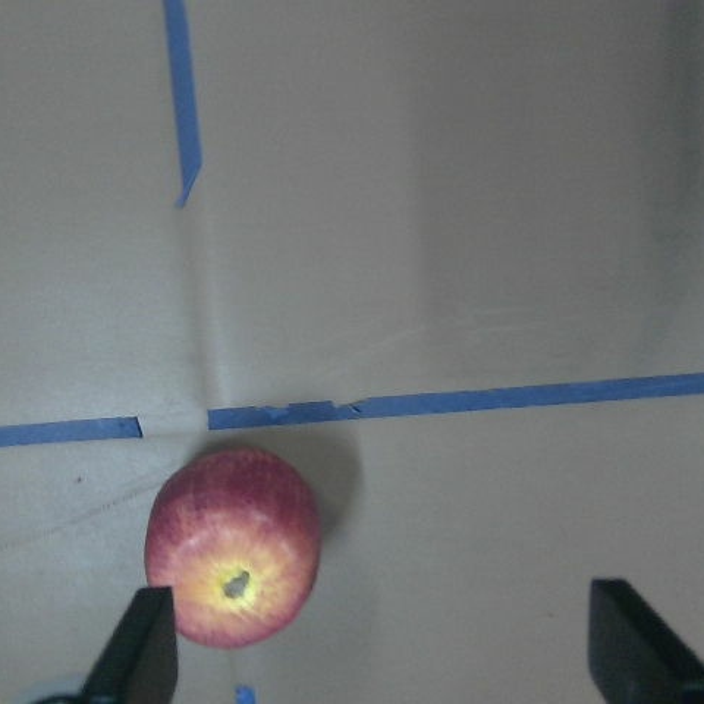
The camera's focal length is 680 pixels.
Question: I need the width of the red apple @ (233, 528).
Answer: About 7.0 centimetres.

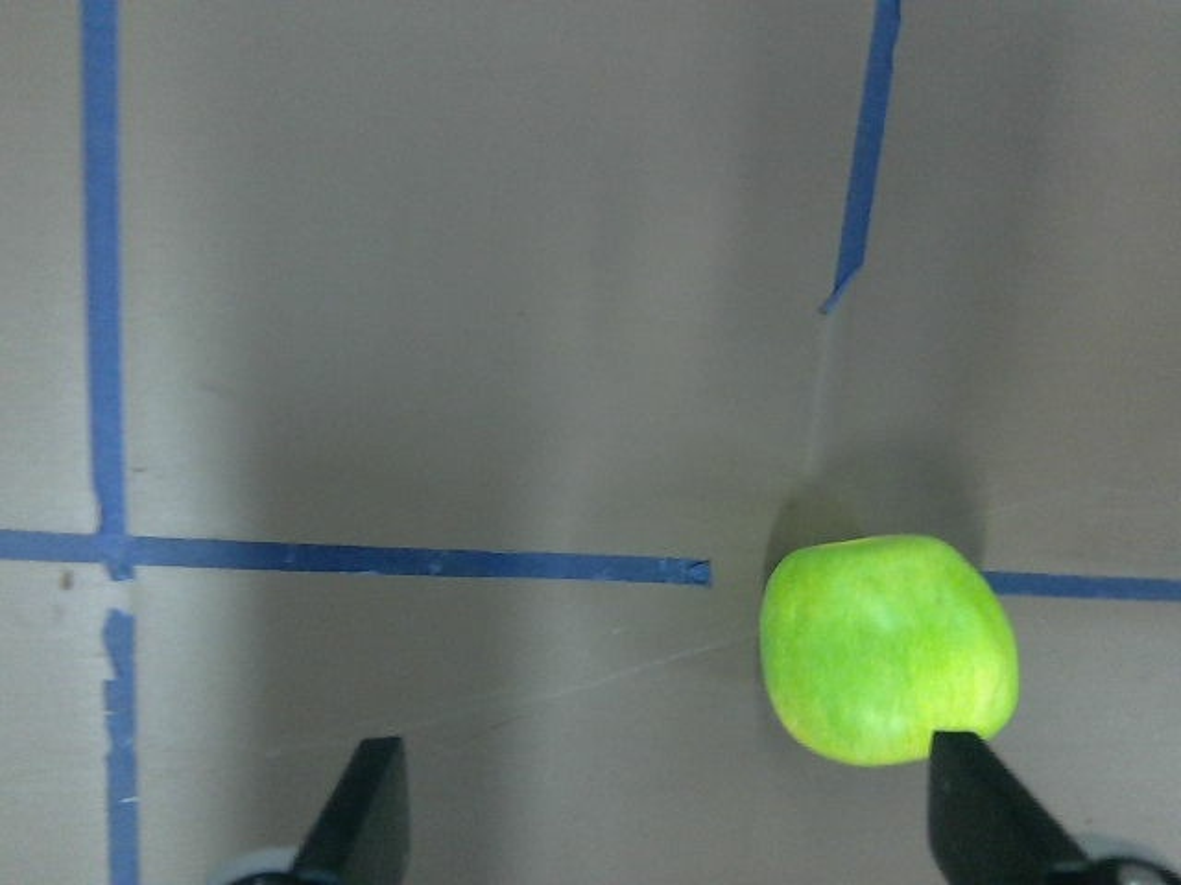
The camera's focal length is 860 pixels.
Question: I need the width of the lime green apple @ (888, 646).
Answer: About 8.5 centimetres.

